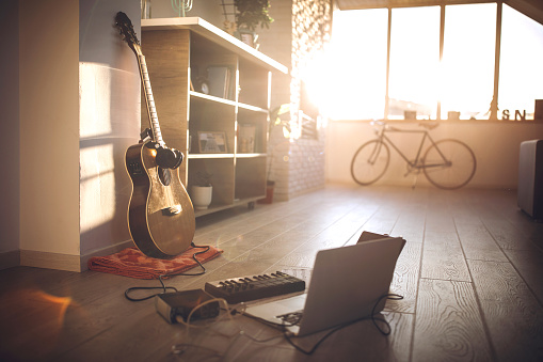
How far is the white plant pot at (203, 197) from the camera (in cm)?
302.5
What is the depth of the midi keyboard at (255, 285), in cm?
151.9
